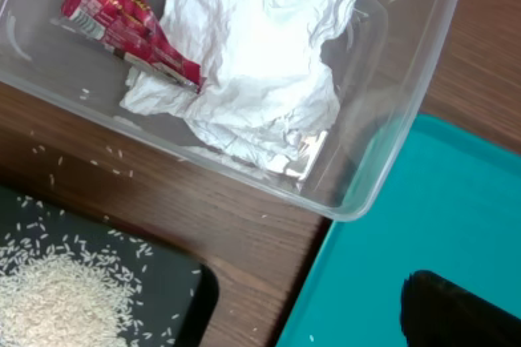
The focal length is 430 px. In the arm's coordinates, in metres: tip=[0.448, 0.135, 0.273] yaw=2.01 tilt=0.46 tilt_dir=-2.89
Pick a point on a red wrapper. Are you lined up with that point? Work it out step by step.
Red wrapper: at (106, 8)
Spot straight below the gripper: (167, 171)
Error right in the picture ≈ -0.051 m
Error up in the picture ≈ 0.132 m
Picture right, in the arm's axes = (cos(yaw), sin(yaw)) = (cos(2.01), sin(2.01)) = (-0.425, 0.905)
Picture up, in the arm's axes = (-sin(yaw), cos(yaw)) = (-0.905, -0.425)
Move = error right * picture right + error up * picture up = -0.051 * (-0.425, 0.905) + 0.132 * (-0.905, -0.425) = (-0.098, -0.102) m
Goal = tip + move = (0.448, 0.135) + (-0.098, -0.102) = (0.350, 0.033) m
Distance to move = sqrt((-0.098)^2 + (-0.102)^2) = 0.141 m
Lined up (within 0.02 m)? 0.141 >= 0.02, so no
